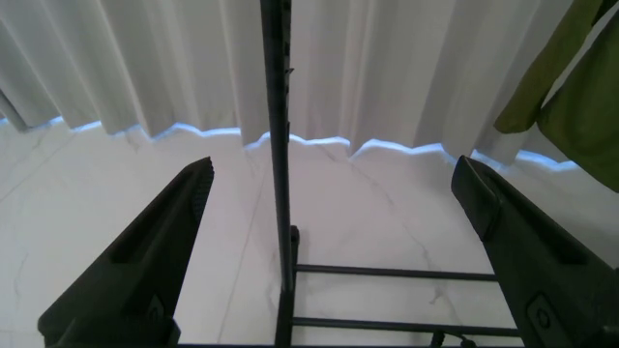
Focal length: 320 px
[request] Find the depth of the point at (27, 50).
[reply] 105.1 cm
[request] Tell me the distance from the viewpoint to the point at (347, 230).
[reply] 98.0 cm
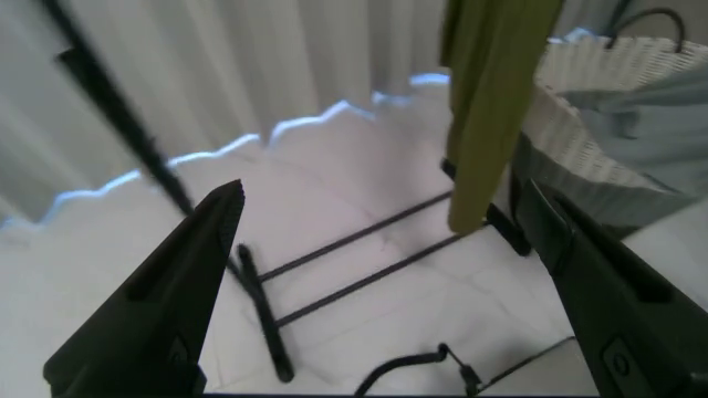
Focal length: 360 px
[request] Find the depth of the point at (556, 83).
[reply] 93.2 cm
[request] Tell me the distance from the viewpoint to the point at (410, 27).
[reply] 122.7 cm
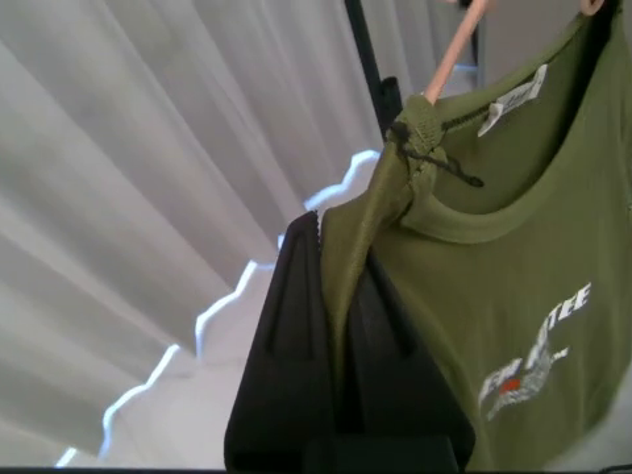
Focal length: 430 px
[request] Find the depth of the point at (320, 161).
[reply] 153.9 cm
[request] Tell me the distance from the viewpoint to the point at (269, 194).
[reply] 139.2 cm
